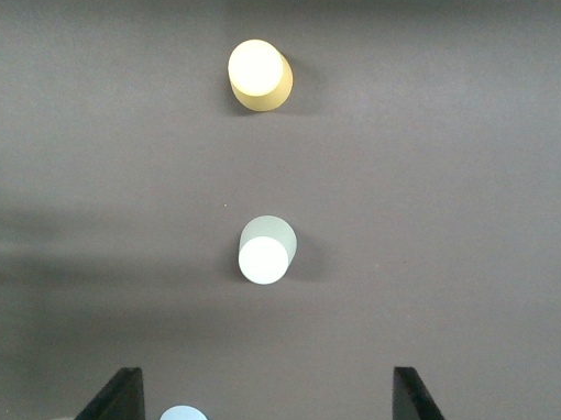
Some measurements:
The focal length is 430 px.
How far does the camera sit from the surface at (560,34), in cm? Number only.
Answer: 51.5
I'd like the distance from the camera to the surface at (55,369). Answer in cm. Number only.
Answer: 60.6
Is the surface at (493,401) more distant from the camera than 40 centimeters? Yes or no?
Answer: Yes.
